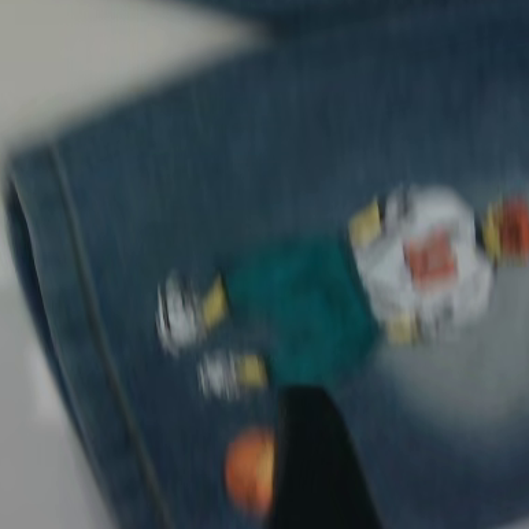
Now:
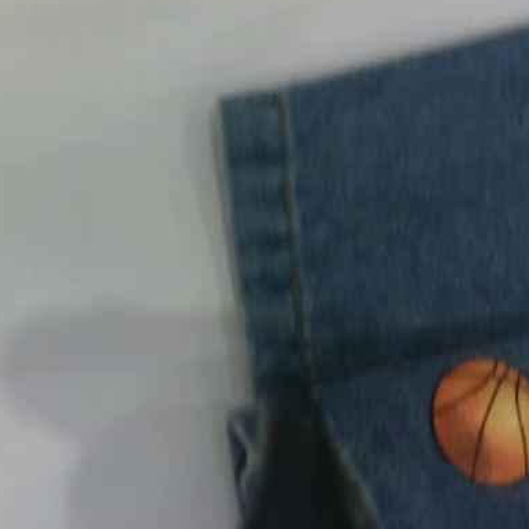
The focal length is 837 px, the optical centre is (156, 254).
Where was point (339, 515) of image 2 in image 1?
on the gripper
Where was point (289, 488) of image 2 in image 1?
on the gripper
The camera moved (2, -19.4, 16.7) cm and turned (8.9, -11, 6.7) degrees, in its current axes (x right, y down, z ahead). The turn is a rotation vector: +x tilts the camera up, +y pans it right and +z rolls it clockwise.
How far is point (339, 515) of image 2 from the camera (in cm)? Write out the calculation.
Match in image 1: it moves with the camera, so can't triangulate
Depth by eye: about 9.1 cm
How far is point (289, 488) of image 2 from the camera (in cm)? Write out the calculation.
Match in image 1: it moves with the camera, so can't triangulate
Depth by eye: about 9.7 cm
